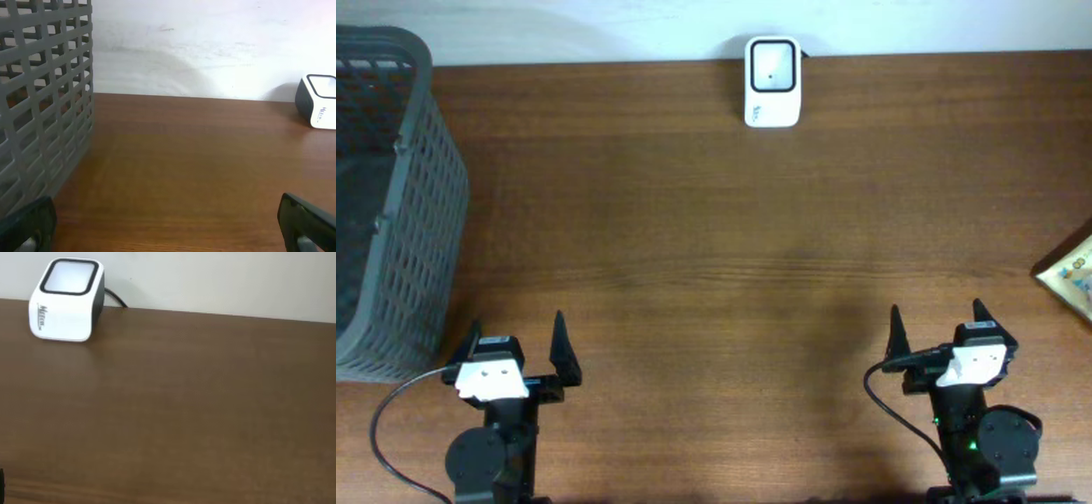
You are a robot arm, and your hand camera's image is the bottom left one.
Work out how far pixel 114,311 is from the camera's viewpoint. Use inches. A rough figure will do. Looking through the camera, pixel 114,311 is about 24 in away.
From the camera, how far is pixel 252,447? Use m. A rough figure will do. From the lens, pixel 252,447 is about 0.35 m away.
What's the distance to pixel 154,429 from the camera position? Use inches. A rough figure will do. Pixel 154,429 sits 14 in from the camera.
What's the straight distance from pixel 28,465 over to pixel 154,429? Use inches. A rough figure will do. Pixel 28,465 and pixel 154,429 sit about 5 in from each other.
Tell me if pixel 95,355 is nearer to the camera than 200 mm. Nope.
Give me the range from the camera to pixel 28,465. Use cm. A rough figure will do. The camera is separated from pixel 28,465 by 32 cm.
